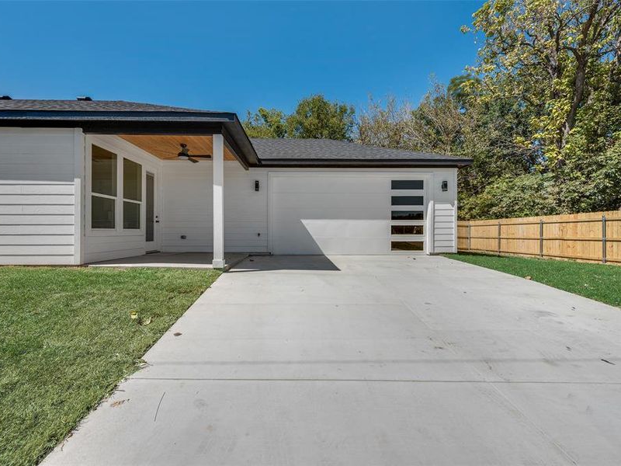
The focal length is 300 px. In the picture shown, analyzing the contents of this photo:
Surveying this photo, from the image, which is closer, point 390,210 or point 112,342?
point 112,342

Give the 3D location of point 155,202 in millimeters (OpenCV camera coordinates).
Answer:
(-4450, -881, 8563)

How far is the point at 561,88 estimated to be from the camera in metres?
11.7

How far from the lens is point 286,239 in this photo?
8.96m

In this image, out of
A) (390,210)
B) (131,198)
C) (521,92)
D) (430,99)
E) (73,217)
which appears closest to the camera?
(73,217)

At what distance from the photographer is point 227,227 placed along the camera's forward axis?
28.9ft

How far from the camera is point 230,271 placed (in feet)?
18.6

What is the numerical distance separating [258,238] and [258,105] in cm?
1965

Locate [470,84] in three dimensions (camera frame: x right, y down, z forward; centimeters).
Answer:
(685, -638, 1325)

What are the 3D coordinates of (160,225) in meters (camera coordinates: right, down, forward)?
(-4.43, -0.22, 8.80)

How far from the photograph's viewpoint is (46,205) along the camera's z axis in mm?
5454

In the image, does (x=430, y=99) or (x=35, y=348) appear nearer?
(x=35, y=348)

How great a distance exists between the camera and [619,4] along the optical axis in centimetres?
1060

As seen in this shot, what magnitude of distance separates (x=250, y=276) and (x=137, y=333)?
268cm

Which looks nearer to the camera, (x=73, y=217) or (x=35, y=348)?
(x=35, y=348)

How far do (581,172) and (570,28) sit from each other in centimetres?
533

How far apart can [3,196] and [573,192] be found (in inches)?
608

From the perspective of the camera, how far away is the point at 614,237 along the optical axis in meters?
7.73

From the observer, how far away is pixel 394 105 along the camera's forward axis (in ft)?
63.8

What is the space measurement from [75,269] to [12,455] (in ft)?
15.7

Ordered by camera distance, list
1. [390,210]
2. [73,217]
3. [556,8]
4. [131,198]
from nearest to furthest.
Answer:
1. [73,217]
2. [131,198]
3. [390,210]
4. [556,8]

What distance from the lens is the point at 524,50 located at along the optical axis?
12357 mm

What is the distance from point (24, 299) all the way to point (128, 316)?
1.46m
